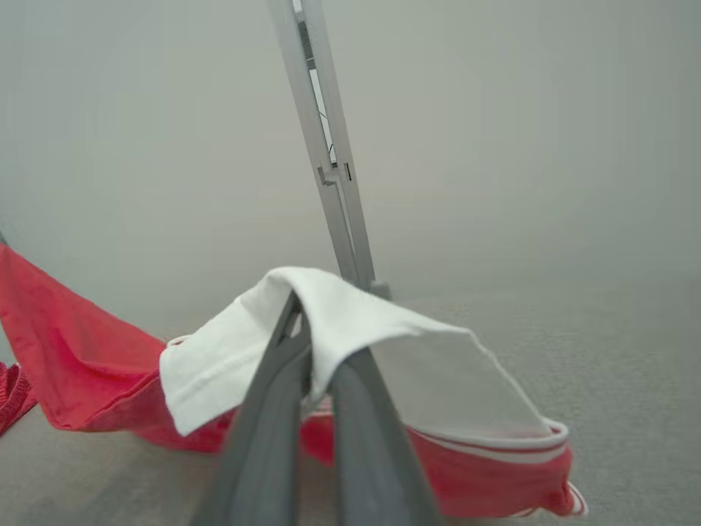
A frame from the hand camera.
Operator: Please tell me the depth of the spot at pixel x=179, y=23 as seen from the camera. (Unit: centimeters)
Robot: 60.6 cm.
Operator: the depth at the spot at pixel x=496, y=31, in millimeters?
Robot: 555 mm.
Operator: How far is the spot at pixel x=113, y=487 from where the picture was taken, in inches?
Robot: 11.9 in.
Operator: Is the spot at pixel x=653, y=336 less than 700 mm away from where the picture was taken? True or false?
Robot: True.
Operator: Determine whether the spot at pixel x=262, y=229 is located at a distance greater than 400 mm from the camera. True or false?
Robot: True.
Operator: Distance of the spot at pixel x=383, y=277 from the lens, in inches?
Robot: 31.1 in.
